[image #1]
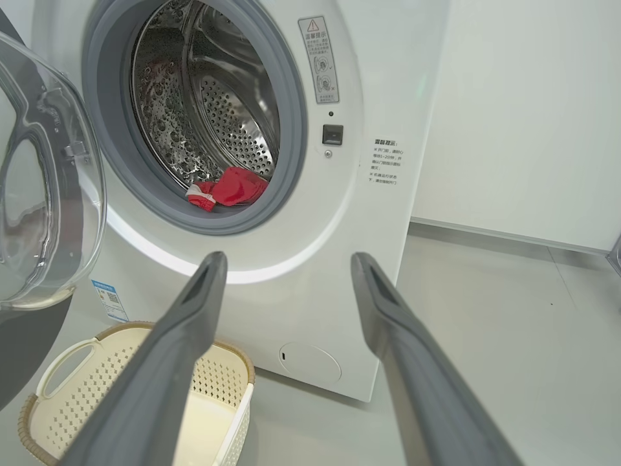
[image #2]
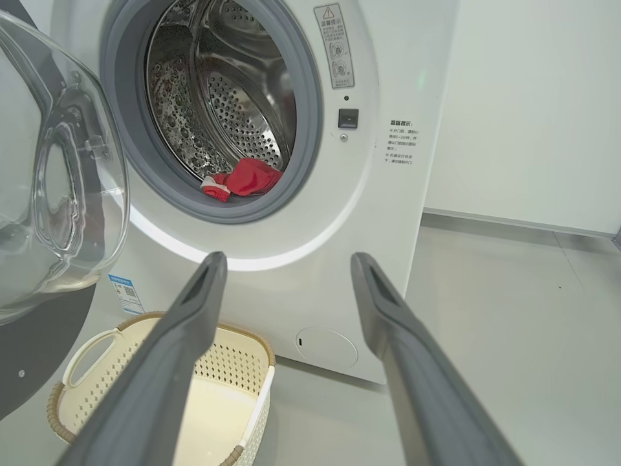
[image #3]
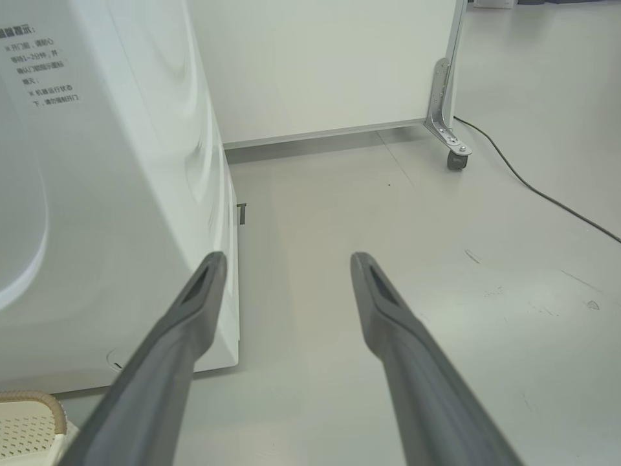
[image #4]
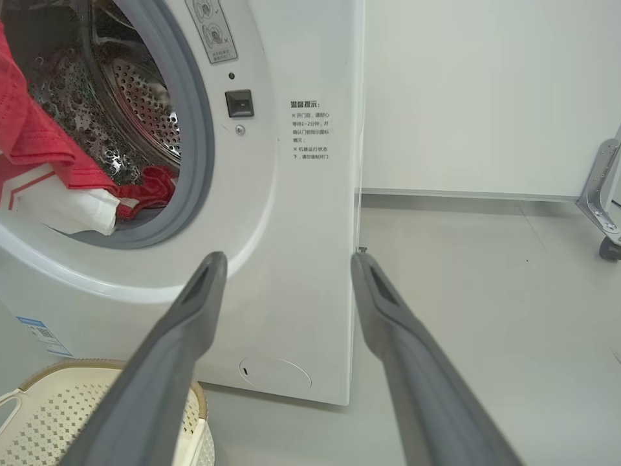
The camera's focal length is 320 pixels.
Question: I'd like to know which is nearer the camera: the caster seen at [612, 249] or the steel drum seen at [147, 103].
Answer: I'd say the steel drum.

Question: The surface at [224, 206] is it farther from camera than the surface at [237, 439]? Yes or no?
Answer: No.

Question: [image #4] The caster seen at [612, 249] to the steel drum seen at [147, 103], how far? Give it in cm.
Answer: I'd say 103.0 centimeters.

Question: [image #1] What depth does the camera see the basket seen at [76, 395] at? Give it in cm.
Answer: Roughly 42.6 centimeters from the viewpoint.

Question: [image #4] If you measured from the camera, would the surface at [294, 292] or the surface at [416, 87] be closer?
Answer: The surface at [294, 292] is nearer.

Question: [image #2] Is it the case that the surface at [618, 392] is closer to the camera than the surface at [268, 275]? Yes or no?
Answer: No.

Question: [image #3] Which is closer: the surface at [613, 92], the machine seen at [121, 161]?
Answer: The machine seen at [121, 161] is in front.

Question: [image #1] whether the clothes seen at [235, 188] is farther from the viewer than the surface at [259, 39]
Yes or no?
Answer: Yes.

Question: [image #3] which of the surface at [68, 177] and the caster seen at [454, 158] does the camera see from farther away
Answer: The caster seen at [454, 158] is the farther one.

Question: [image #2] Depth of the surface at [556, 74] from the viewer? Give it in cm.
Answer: The camera is 73.7 centimeters from the surface at [556, 74].

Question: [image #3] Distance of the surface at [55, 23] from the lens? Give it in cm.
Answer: The camera is 14.8 centimeters from the surface at [55, 23].

